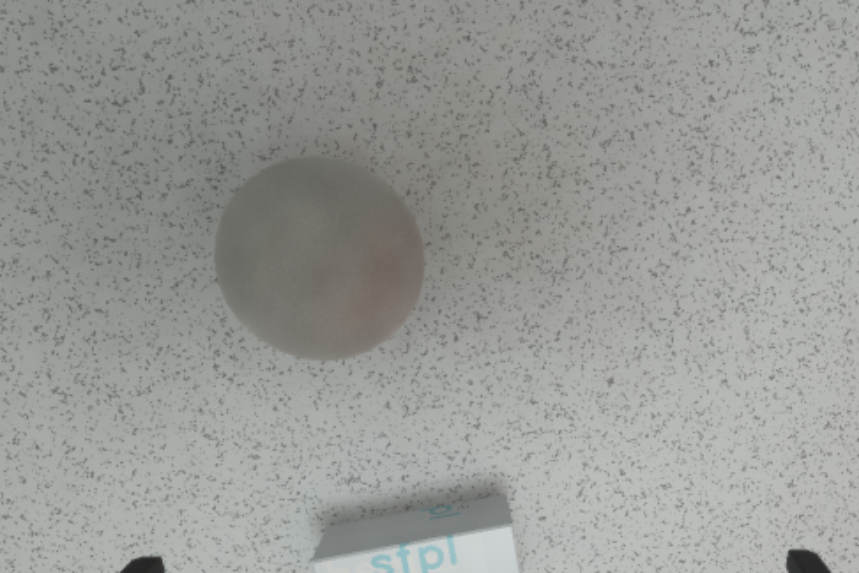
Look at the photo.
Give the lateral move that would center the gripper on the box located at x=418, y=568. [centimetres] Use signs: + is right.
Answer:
-2.8
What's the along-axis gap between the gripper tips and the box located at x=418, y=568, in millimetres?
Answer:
97
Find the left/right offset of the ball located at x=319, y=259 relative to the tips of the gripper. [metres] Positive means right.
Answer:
-0.048
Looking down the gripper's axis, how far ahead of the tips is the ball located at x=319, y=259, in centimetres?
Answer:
9.0
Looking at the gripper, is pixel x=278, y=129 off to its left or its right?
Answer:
left
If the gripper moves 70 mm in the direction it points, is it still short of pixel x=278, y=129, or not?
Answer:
yes
